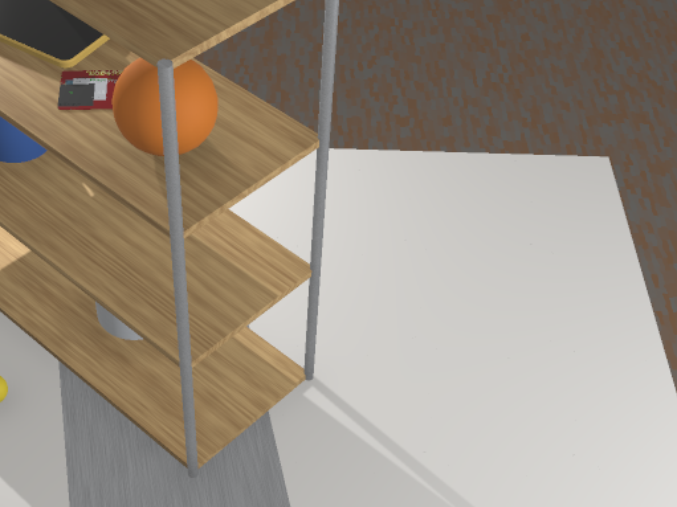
farther from camera (the point at (400,21) vs the phone @ (25,23)) ... point at (400,21)
spatial distance the point at (184,115) to the phone @ (25,23) (millimeters) ... 247
the point at (199,221) z distance from camera (millimeters) ... 840
